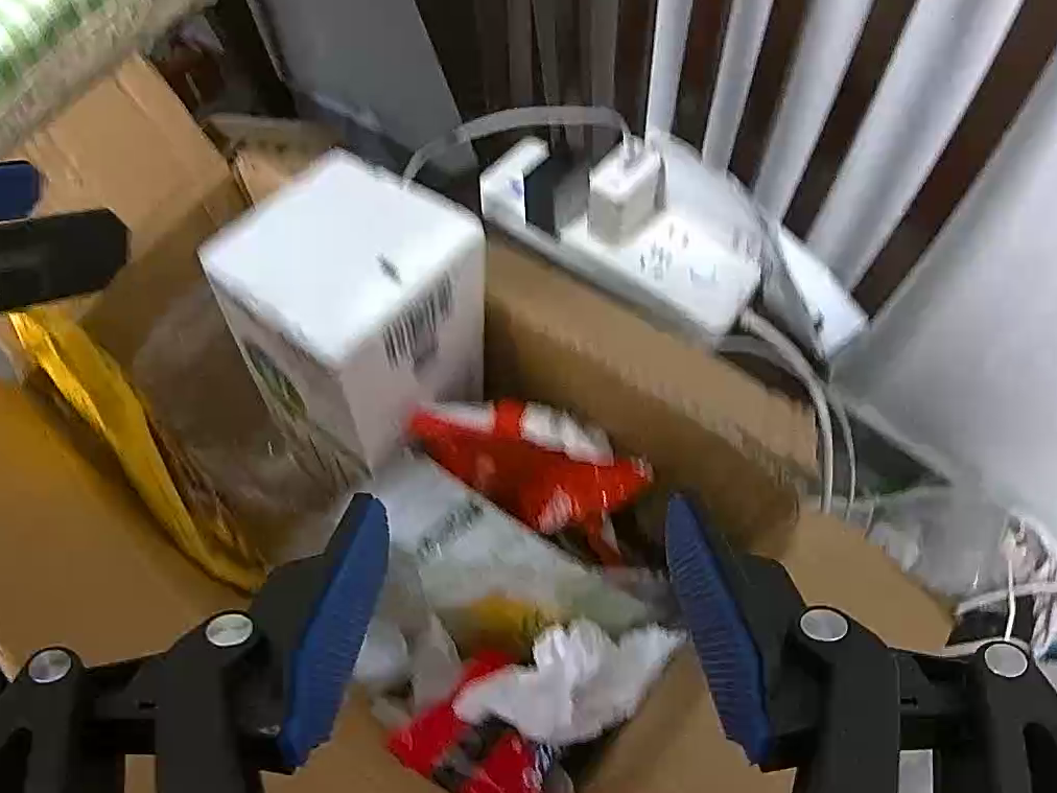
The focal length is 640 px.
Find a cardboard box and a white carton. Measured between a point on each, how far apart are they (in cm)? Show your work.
Cardboard box: pixel (38, 573), depth ≈ 15.3 cm
White carton: pixel (351, 285), depth ≈ 19.1 cm
Gap in the image plane ≈ 14.0 cm
Depth gap = 19.1 - 15.3 = 3.8 cm
Total distance = √(gap in the image plane² + depth gap²) = √(14.0² + 3.8²) = 14.5 cm
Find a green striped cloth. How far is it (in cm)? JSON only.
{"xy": [54, 2], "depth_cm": 20.3}
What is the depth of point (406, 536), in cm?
24.3
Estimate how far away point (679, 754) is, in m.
0.155
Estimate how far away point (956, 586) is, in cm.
61.4
